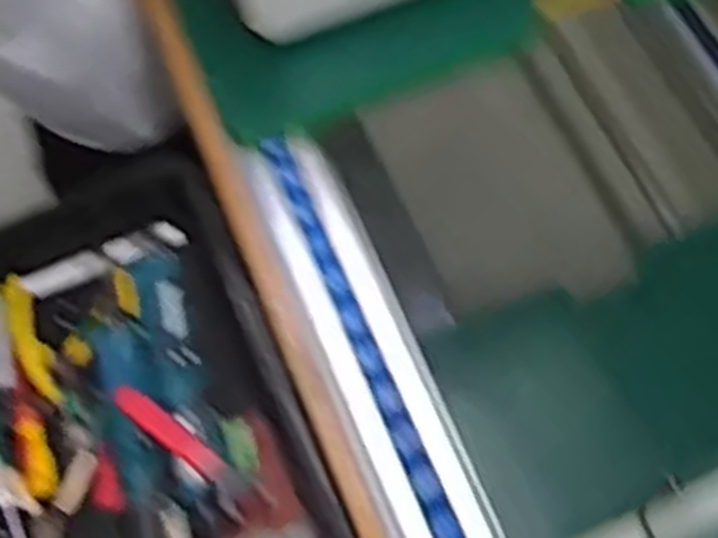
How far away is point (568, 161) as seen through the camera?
128.4cm

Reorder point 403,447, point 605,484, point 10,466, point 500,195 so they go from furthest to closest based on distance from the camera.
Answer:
point 500,195
point 605,484
point 10,466
point 403,447

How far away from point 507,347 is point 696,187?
30.6cm

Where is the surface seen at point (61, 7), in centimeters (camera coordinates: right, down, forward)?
(-28.9, -25.7, 103.1)

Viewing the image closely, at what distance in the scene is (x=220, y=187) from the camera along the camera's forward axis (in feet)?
2.959

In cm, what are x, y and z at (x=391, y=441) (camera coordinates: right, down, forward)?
(2.6, 13.4, 80.0)

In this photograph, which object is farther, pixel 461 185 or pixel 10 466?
pixel 461 185

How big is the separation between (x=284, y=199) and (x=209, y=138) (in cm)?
8.5

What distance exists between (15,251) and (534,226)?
25.10 inches

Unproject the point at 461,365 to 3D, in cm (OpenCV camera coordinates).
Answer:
(12.1, 11.3, 120.6)

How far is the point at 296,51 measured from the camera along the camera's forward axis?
92.5 centimetres

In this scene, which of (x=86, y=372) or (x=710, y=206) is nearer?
(x=86, y=372)

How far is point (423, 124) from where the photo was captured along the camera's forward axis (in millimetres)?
1296

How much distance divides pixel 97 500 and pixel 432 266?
1.965 ft

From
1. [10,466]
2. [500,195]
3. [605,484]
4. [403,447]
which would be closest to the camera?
[403,447]

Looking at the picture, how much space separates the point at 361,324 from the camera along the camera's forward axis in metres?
0.845

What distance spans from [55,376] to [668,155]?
2.472 ft

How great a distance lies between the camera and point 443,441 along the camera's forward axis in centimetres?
80.3

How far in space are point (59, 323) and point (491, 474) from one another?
51.9 cm

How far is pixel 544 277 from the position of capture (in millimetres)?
1313

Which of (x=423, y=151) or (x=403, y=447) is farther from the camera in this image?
(x=423, y=151)

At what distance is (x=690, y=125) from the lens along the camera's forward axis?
4.001 feet

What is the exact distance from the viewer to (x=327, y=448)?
825mm
